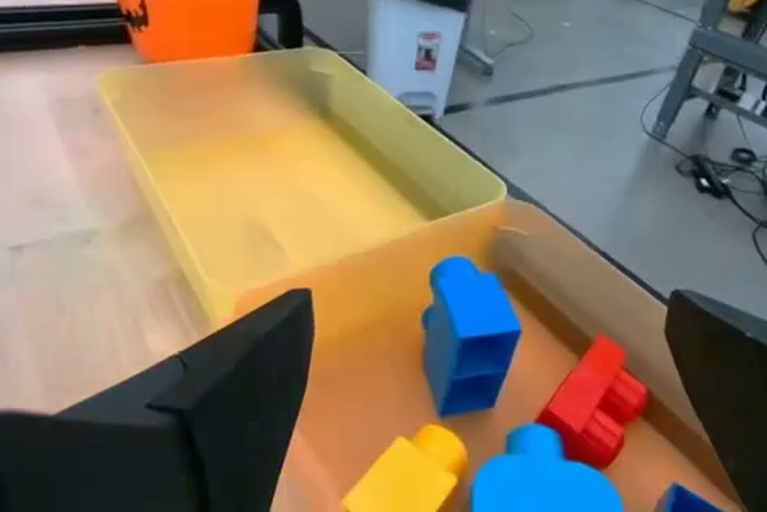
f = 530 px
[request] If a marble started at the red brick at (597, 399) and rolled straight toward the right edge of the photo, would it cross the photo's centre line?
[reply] no
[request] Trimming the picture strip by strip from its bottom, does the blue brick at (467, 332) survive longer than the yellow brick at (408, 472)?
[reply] yes
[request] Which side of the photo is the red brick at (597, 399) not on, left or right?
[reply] left
